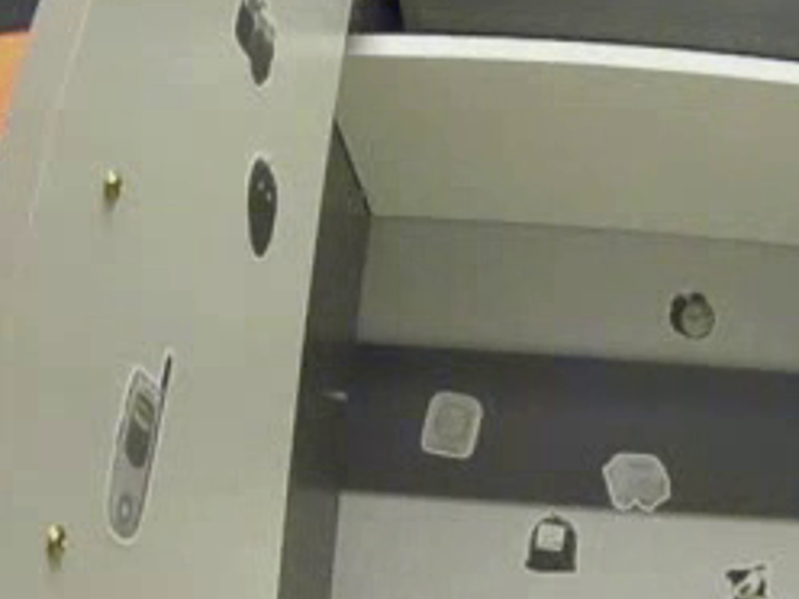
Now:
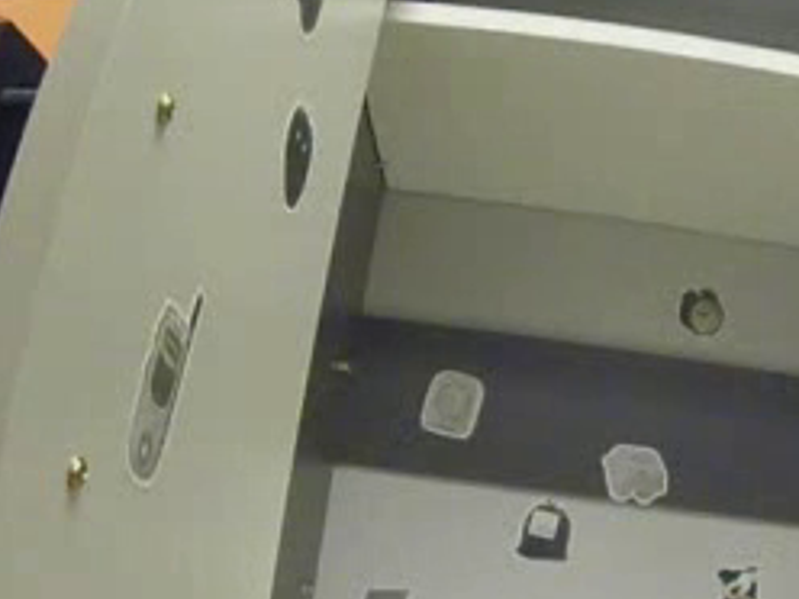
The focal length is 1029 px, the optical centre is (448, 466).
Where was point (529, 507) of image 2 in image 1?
[535, 520]
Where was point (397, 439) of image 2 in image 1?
[400, 462]
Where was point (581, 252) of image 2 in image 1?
[568, 266]
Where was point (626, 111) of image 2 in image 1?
[595, 126]
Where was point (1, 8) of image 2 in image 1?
out of view
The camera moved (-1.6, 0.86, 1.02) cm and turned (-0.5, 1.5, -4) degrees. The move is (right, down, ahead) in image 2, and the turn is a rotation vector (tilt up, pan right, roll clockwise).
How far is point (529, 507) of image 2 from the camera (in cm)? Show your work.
In image 1: (535, 520)
Lens distortion: small
With the camera's turn undone = (535, 520) rotated by (0.5, -1.5, 4) degrees = (504, 516)
Shift in x = 504 - 529 = -25 px
Pixels from centre = 504 - 448 = 56 px
Depth = (focal length · move right - pixels from centre · move ahead) / shift = (1029 · (-1.6) - 56 · 1.02) / (-25) = (-1646.4 - 57.12) / (-25) = -1703.52 / (-25) = 68.1 cm
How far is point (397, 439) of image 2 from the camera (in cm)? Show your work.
In image 1: (400, 462)
Lens distortion: small
With the camera's turn undone = (400, 462) rotated by (0.5, -1.5, 4) degrees = (374, 449)
Shift in x = 374 - 397 = -23 px
Pixels from centre = 374 - 448 = -74 px
Depth = (focal length · move right - pixels from centre · move ahead) / shift = (1029 · (-1.6) - (-74) · 1.02) / (-23) = (-1646.4 - (-75.48)) / (-23) = -1570.92 / (-23) = 68.3 cm
